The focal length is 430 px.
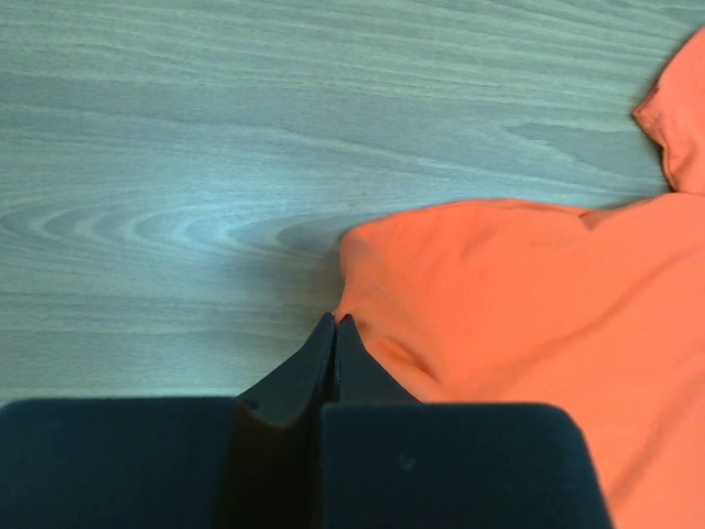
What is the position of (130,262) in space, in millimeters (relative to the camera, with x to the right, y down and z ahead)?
(-124, -4, 235)

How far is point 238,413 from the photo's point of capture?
38 millimetres

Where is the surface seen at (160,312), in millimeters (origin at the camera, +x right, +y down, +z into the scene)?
(-109, 23, 240)

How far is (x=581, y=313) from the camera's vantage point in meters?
0.283

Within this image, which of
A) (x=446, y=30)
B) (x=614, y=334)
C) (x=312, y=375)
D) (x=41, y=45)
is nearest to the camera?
(x=312, y=375)

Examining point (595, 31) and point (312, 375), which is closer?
point (312, 375)

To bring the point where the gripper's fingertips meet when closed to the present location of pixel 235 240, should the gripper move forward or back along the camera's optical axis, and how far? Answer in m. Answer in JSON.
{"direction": "forward", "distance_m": 0.096}

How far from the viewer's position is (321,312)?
257 mm

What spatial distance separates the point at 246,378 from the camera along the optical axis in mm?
252

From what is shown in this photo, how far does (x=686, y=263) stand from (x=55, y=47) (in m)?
0.409

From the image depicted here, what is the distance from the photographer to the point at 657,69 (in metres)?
0.290

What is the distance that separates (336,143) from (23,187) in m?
0.168

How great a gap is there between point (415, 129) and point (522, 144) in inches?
2.83

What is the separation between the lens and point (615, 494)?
29.6cm

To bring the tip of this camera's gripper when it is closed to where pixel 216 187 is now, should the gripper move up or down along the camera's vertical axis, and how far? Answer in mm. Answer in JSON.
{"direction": "up", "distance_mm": 63}

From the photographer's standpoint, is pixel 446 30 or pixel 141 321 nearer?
pixel 141 321

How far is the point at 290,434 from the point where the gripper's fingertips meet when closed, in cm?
10.6

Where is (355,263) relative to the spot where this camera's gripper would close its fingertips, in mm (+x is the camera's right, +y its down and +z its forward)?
(5, -20, 103)

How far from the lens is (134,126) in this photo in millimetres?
232

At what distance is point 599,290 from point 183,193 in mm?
267

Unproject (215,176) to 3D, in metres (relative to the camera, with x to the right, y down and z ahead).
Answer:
(-0.079, -0.053, 0.241)

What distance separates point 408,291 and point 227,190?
120 mm

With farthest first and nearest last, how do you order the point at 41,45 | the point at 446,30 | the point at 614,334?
the point at 614,334
the point at 446,30
the point at 41,45

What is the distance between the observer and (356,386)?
3.32 inches

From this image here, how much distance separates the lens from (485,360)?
10.80 inches

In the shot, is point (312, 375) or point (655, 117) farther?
point (655, 117)

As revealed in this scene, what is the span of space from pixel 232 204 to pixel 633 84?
0.902ft
